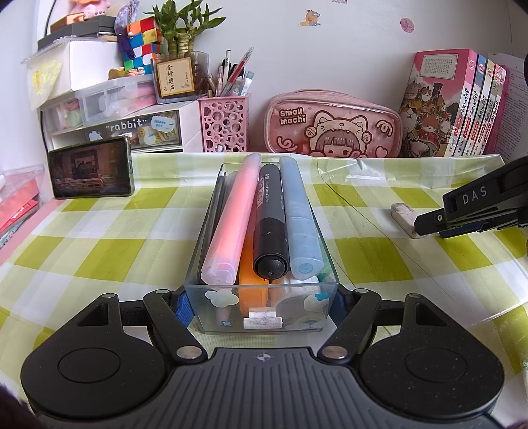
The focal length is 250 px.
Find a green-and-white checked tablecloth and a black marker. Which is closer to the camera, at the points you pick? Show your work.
Green-and-white checked tablecloth: pixel (109, 244), depth ≈ 19.5 cm
Black marker: pixel (270, 224), depth ≈ 12.7 cm
Compare the depths: 12.7 < 19.5
Answer: black marker
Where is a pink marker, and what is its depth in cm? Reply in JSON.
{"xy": [233, 218], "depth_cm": 13.6}
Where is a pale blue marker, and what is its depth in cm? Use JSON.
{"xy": [299, 218], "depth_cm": 14.2}
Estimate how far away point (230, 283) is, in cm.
10.9
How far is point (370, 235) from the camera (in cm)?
20.8
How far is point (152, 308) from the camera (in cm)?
7.8
